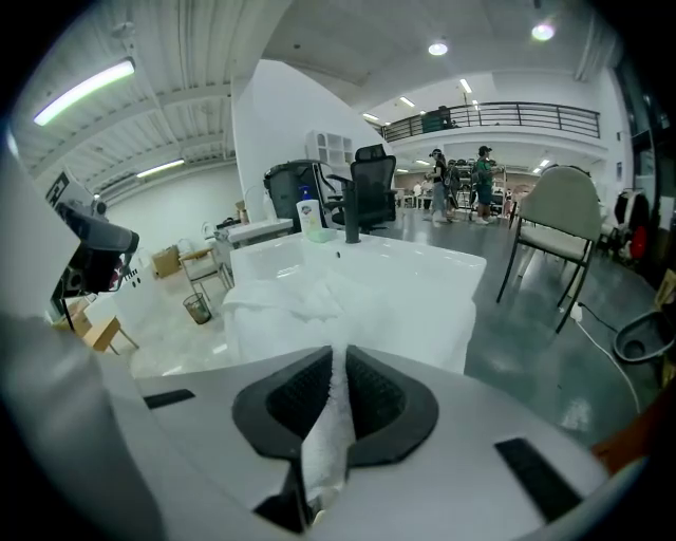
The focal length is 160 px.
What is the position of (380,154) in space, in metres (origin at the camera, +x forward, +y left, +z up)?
(1.465, -0.432, 1.213)

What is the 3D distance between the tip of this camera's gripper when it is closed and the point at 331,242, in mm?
444

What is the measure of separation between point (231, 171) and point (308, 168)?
410.5 cm

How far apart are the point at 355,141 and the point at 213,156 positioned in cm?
388.3

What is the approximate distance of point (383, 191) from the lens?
1518mm

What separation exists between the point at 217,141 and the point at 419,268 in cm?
461.7

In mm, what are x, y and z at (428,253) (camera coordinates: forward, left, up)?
(324, -193, 34)

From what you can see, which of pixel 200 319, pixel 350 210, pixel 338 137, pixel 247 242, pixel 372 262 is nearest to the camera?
pixel 372 262

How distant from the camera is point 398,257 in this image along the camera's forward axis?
33.9cm

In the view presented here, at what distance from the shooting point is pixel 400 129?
4824 millimetres

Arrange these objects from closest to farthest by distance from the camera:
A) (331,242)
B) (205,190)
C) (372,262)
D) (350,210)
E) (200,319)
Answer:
(372,262) < (350,210) < (331,242) < (200,319) < (205,190)

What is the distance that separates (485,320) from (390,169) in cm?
154.0

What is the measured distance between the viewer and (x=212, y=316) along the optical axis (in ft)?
4.781

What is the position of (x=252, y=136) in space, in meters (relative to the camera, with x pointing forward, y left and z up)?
(1.420, 1.029, 1.552)

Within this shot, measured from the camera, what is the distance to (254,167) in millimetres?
1558

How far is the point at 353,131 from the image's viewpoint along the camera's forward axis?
2.987 m

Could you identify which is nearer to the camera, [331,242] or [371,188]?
[331,242]

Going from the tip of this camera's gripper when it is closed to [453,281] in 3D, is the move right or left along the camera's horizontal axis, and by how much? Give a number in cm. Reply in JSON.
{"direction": "right", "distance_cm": 17.4}

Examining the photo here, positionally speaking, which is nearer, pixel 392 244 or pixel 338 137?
pixel 392 244

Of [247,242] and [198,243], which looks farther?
[198,243]

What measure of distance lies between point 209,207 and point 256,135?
11.896 ft

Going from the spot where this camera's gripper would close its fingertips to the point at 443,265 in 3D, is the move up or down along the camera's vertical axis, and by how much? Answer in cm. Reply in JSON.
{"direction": "up", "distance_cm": 5.8}

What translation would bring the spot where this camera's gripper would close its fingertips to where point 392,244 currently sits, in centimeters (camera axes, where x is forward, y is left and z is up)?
(30.8, -14.7, 11.7)

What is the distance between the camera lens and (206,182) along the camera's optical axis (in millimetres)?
3435

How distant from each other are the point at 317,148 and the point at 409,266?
124.28 inches

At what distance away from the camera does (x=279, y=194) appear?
1569mm

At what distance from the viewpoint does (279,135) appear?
2123 mm
